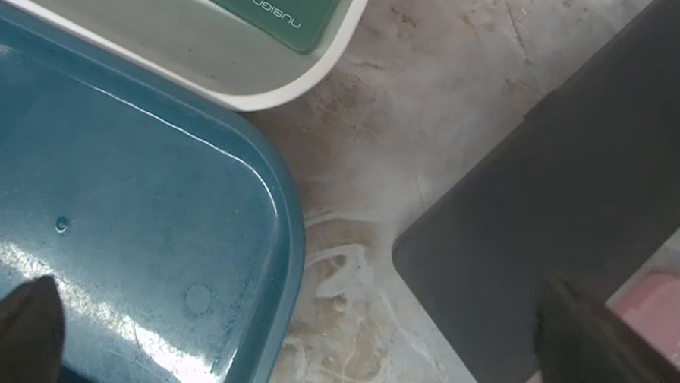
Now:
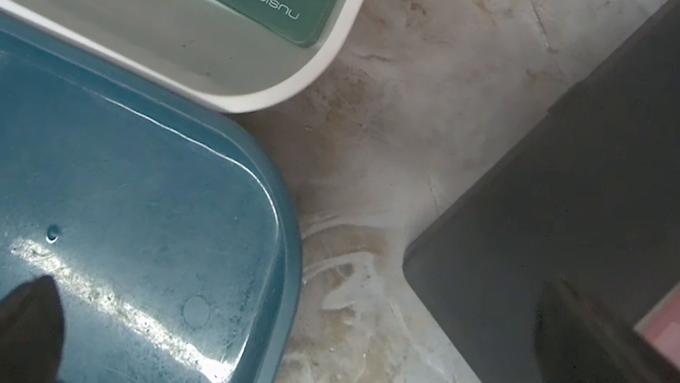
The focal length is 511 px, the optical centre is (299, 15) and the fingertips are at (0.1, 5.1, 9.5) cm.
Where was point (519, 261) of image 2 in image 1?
[497, 252]
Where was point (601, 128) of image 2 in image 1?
[571, 132]
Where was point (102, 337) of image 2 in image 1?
[107, 323]
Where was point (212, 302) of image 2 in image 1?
[214, 289]
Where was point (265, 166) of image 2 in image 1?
[274, 161]
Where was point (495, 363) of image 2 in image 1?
[476, 345]
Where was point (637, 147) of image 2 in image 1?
[603, 150]
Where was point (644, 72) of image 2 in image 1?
[610, 83]
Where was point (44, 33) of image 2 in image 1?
[64, 33]
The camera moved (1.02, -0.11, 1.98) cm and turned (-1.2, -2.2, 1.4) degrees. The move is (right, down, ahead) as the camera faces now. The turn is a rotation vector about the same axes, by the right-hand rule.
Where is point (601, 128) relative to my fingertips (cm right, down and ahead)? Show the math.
Match in image 1: (571, 132)
Lens distortion: small
Corrected for the turn = (571, 132) rotated by (1.2, 2.2, -1.4) degrees = (598, 116)
Parallax in y = 116 - 128 = -12 px
Pixels from centre = 116 - 15 = 101 px
Depth = (focal length * move down - pixels from centre * move ahead) / parallax = (511 * (-0.11) - 101 * 1.98) / (-12) = (-56.21 - 199.98) / (-12) = -256.19 / (-12) = 21.3 cm
Right of the camera ~ 12.6 cm
Down from the camera ~ 4.4 cm
Offset = (right, down, depth) - fingertips = (12.6, 4.4, 21.3) - (0.1, 5.1, 9.5) = (12.5, -0.7, 11.8) cm
Between the fingers? no
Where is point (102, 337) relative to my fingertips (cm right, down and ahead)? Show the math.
Match in image 1: (107, 323)
Lens distortion: small
Corrected for the turn = (107, 323) rotated by (1.2, 2.2, -1.4) degrees = (138, 309)
Parallax in x = 138 - 102 = 36 px
Pixels from centre = 138 - 299 = -161 px
Depth = (focal length * move right - pixels from centre * move ahead) / parallax = (511 * 1.02 - (-161) * 1.98) / 36 = (521.22 - (-318.78)) / 36 = 840 / 36 = 23.3 cm
Right of the camera ~ -9.0 cm
Down from the camera ~ 13.7 cm
Offset = (right, down, depth) - fingertips = (-9.0, 13.7, 23.3) - (0.1, 5.1, 9.5) = (-9.1, 8.6, 13.8) cm
Between the fingers? no
